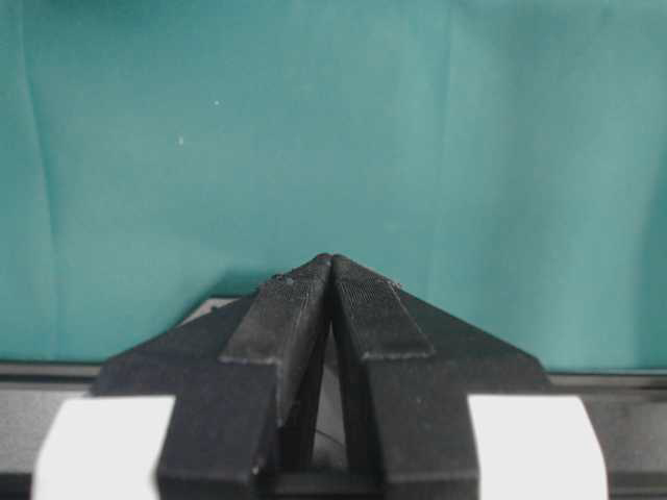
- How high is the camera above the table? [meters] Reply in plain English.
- The camera is 0.396 m above the table.
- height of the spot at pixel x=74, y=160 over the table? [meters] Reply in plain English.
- Measured up from the table, the spot at pixel x=74, y=160 is at 0.000 m.
